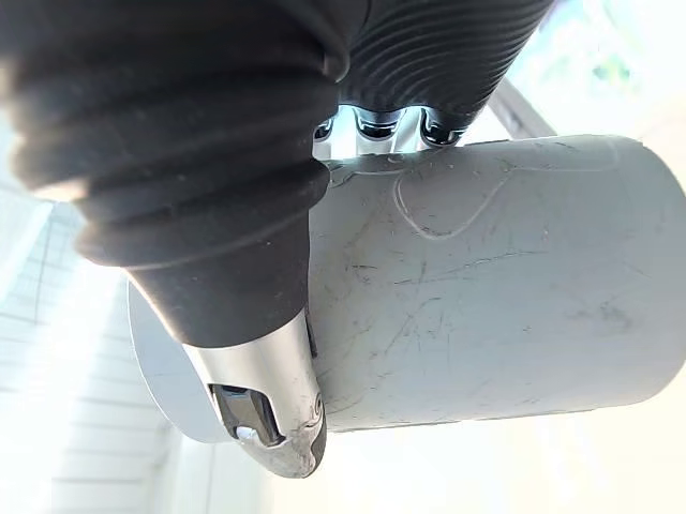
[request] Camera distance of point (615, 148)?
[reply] approx. 8.9 centimetres
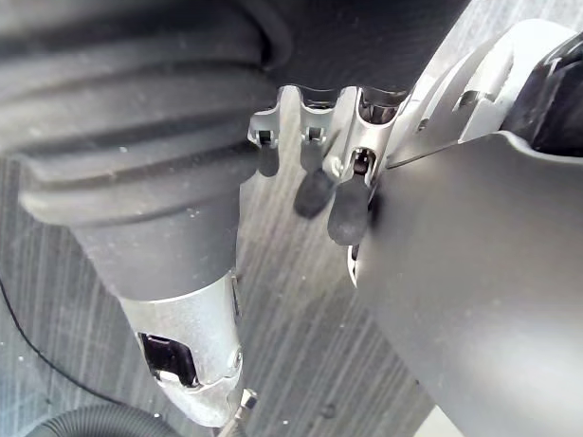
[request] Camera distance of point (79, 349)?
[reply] approx. 75.3 centimetres
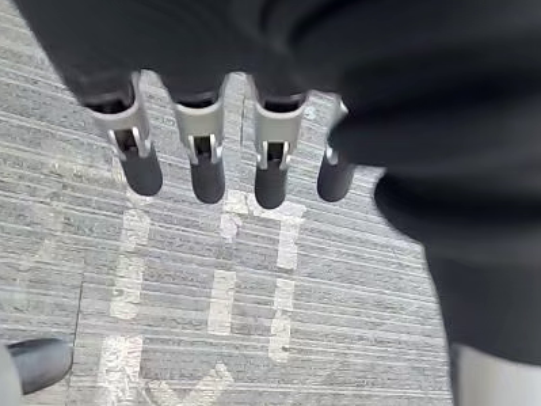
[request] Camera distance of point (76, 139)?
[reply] approx. 69.4 centimetres
